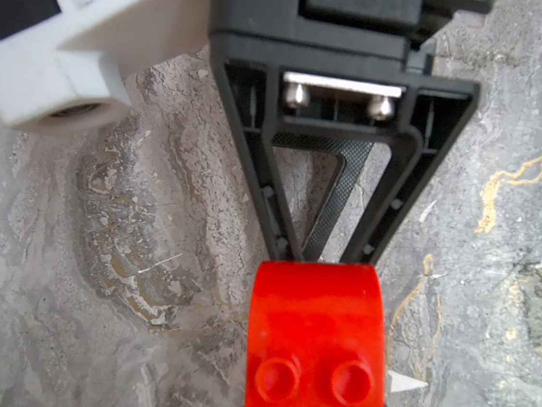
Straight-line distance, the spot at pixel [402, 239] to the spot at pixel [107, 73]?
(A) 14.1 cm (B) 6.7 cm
A

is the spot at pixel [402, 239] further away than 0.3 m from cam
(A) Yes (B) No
B

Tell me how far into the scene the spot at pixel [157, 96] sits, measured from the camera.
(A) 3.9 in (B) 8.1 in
B

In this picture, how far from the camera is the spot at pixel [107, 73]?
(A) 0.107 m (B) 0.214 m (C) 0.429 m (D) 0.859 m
A

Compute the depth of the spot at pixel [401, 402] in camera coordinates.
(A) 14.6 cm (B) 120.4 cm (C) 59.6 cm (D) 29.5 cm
A

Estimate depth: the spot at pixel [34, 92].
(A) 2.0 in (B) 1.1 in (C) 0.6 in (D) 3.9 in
D

